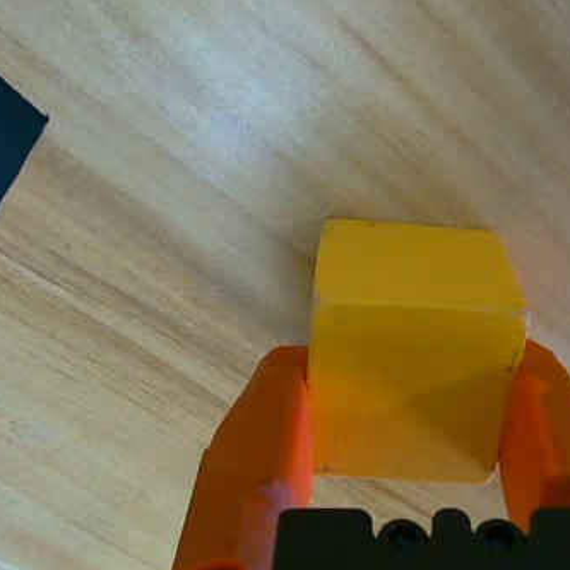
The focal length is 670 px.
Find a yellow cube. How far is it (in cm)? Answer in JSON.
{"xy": [418, 332], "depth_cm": 11.9}
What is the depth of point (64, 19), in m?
0.13
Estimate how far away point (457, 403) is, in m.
0.13
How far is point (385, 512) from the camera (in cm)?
19.0
